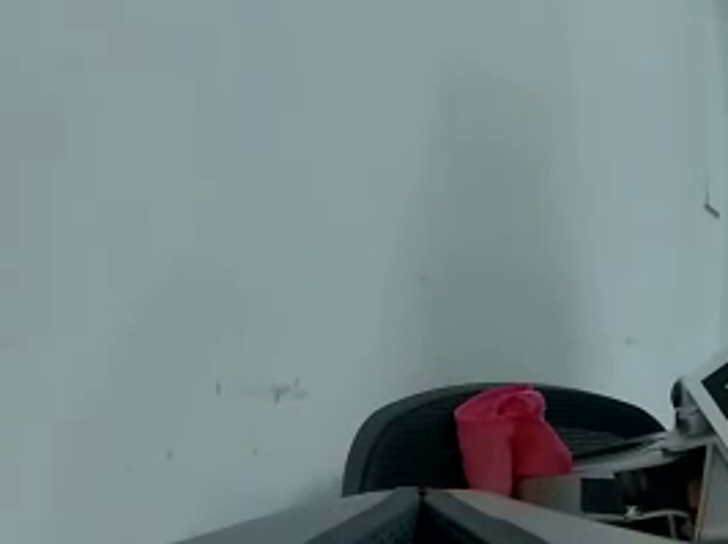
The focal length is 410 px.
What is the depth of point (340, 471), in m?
0.33
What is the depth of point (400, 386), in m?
0.36
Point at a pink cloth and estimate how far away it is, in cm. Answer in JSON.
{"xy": [507, 444], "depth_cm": 23.6}
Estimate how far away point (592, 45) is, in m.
0.51
